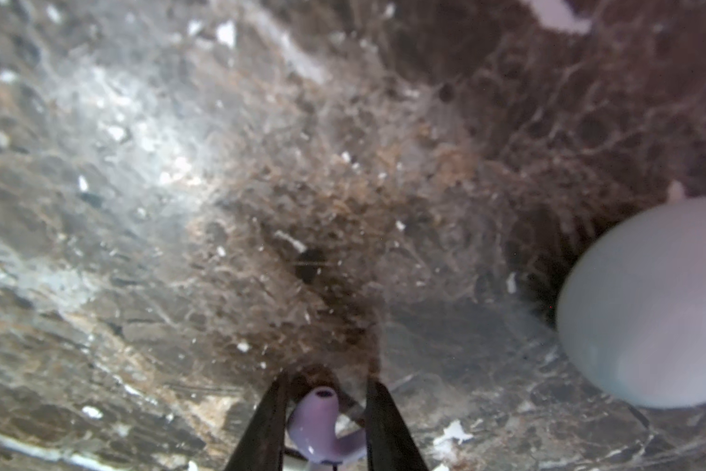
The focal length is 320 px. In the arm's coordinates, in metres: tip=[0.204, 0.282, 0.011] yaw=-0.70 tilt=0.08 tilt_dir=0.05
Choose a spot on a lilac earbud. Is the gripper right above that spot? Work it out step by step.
Lilac earbud: at (319, 420)
Where the gripper would land: (325, 398)
Gap right in the image ≈ -0.002 m
Gap up in the image ≈ -0.002 m
Image right, in the arm's axes = (cos(yaw), sin(yaw)) = (cos(-0.70), sin(-0.70)) = (0.765, -0.644)
Image up, in the arm's axes = (-sin(yaw), cos(yaw)) = (0.644, 0.765)
Move = gap right × image right + gap up × image up = -0.002 × (0.765, -0.644) + (-0.002) × (0.644, 0.765) = (-0.003, 0.000) m
Goal = tip + move = (0.204, 0.282) + (-0.003, 0.000) = (0.201, 0.282) m
Length of the move = √((-0.003)² + 0.000²) = 0.003 m
Lined up (within 0.02 m)? 0.003 < 0.02, so yes
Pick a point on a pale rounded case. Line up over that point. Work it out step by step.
Pale rounded case: at (675, 304)
Where the gripper would land: (325, 398)
Gap right in the image ≈ 0.069 m
Gap up in the image ≈ 0.045 m
Image right, in the arm's axes = (cos(yaw), sin(yaw)) = (cos(-0.70), sin(-0.70)) = (0.765, -0.644)
Image up, in the arm's axes = (-sin(yaw), cos(yaw)) = (0.644, 0.765)
Move = gap right × image right + gap up × image up = 0.069 × (0.765, -0.644) + 0.045 × (0.644, 0.765) = (0.082, -0.010) m
Goal = tip + move = (0.204, 0.282) + (0.082, -0.010) = (0.286, 0.272) m
Length of the move = √(0.082² + (-0.010)²) = 0.083 m
Lined up to begin with (within 0.02 m)? 0.083 ≥ 0.02, so no
